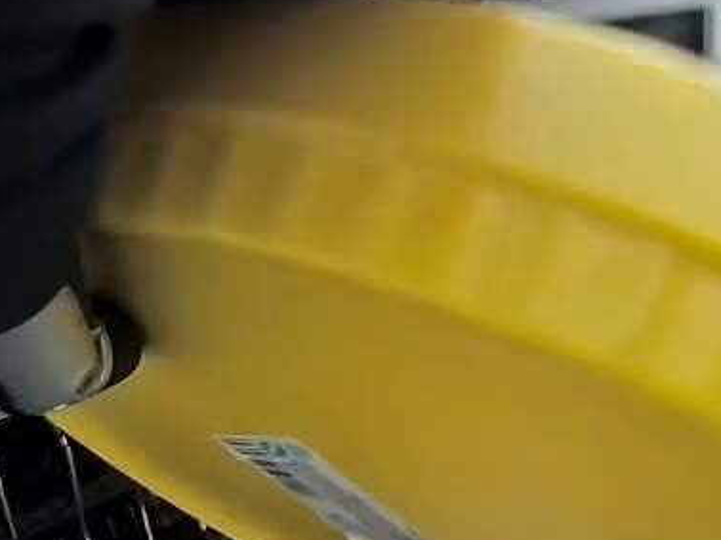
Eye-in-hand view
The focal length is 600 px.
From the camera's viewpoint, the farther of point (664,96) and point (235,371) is point (235,371).
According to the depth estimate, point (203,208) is 0.074 metres from the camera.
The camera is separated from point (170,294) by 0.094 metres.
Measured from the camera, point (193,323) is 0.100 metres away.
